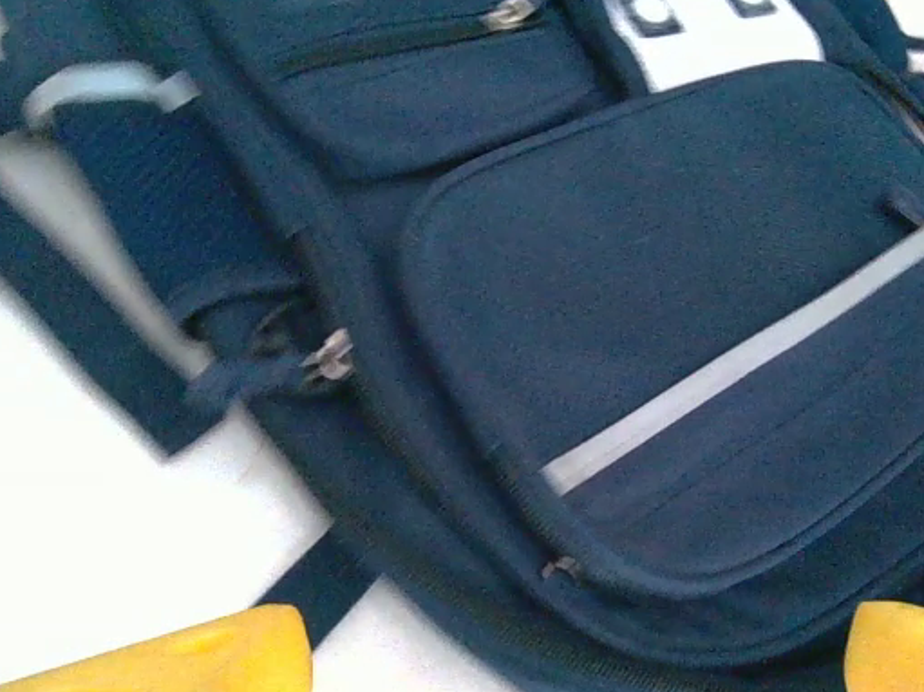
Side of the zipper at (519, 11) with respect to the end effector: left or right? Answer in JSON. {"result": "left"}
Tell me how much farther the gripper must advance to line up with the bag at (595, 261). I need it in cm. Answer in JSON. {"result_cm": 15.5}
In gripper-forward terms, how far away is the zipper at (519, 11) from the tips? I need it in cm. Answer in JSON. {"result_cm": 23.1}
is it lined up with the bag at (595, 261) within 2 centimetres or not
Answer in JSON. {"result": true}
